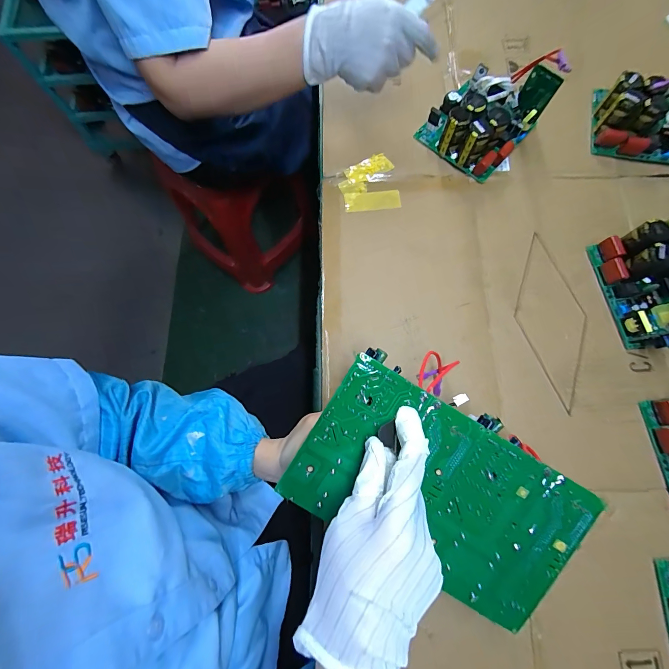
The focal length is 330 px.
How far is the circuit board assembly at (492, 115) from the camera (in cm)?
44.4
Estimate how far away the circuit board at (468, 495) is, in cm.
29.6
